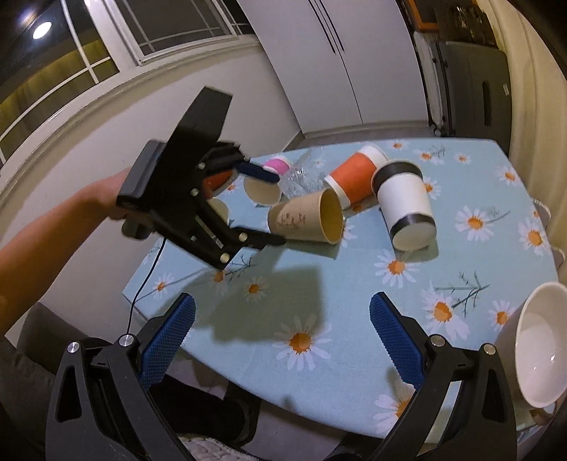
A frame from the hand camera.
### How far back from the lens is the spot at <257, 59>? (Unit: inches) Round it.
46in

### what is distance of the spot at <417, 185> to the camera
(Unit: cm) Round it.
21cm

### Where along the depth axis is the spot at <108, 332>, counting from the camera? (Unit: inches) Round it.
22in

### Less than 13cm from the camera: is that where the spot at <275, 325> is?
No

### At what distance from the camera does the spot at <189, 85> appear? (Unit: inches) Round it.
31in

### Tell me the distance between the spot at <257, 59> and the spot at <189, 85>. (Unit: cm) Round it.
70cm

